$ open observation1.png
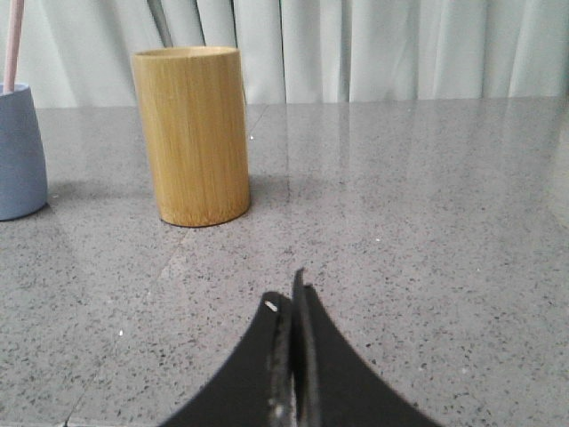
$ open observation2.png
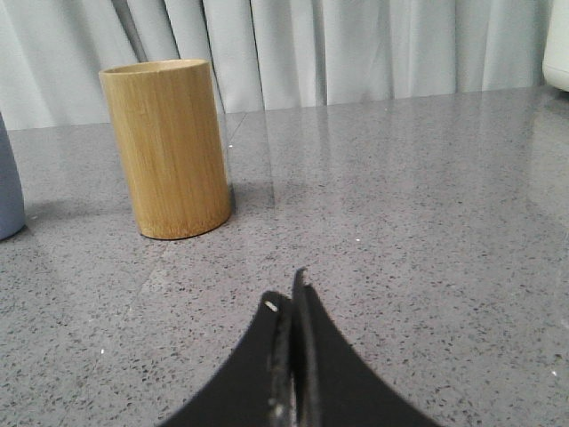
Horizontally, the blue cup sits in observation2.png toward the left.
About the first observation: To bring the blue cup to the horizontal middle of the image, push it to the right.
